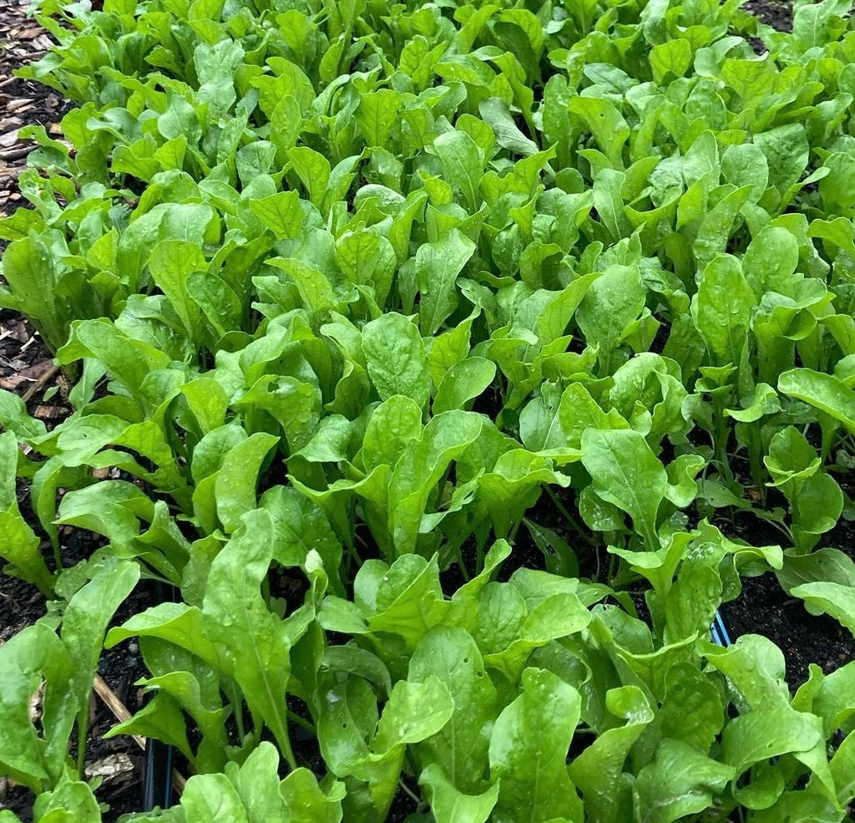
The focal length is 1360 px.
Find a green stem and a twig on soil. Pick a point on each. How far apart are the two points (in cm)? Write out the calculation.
Green stem: pixel (569, 516), depth ≈ 84.0 cm
Twig on soil: pixel (127, 716), depth ≈ 77.8 cm
Difference across the image ≈ 28.2 cm
Depth difference = 84.0 - 77.8 = 6.2 cm
Straight-line distance = √(difference across the image² + depth difference²) = √(28.2² + 6.2²) = 28.9 cm
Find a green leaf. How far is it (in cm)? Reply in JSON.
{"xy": [252, 622], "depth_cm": 67.2}
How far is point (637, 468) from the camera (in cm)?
75.5
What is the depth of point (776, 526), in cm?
87.6
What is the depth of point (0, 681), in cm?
69.7
